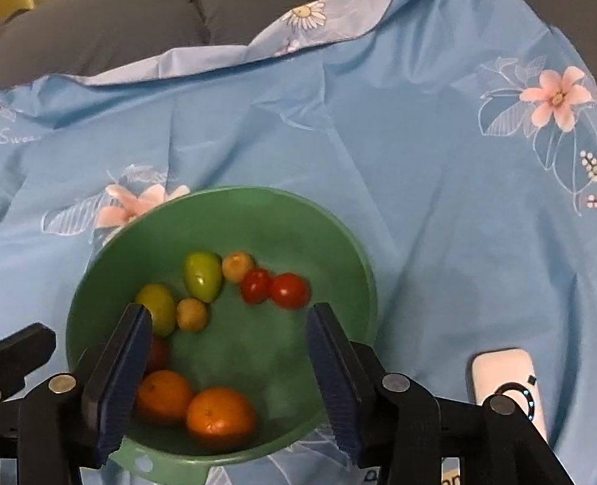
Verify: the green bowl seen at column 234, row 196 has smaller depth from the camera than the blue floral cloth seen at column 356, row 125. yes
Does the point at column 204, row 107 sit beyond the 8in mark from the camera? yes
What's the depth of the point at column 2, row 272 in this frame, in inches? From where the picture was taken, the point at column 2, row 272 is about 13.2in away.
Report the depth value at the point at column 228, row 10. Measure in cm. The point at column 228, row 10 has a depth from the camera of 52.1cm.
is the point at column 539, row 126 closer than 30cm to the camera no
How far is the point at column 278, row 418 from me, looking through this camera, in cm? Relative to the camera, the point at column 278, row 418 sits at a depth of 24.3cm.
